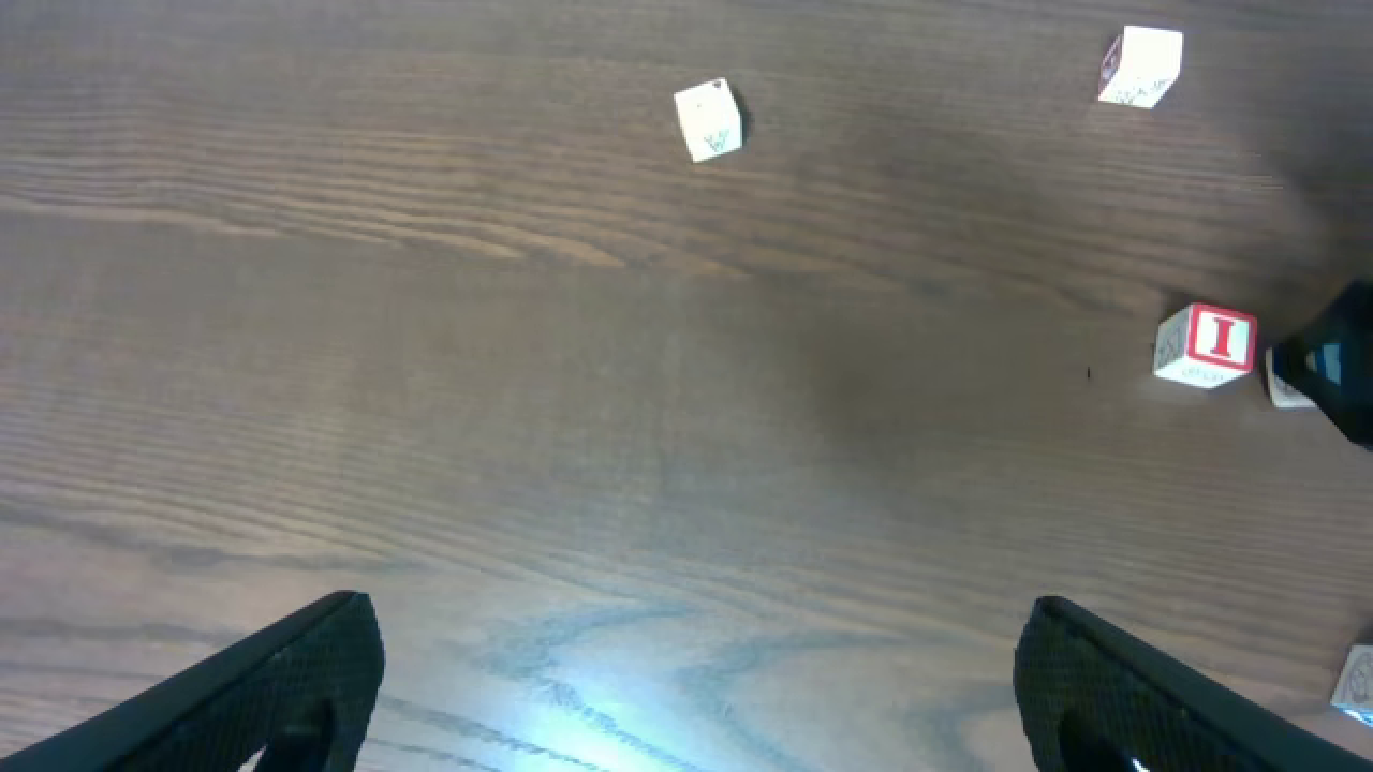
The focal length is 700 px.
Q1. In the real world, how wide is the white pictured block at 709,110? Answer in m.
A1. 0.034

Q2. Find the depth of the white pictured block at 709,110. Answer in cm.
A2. 39.2

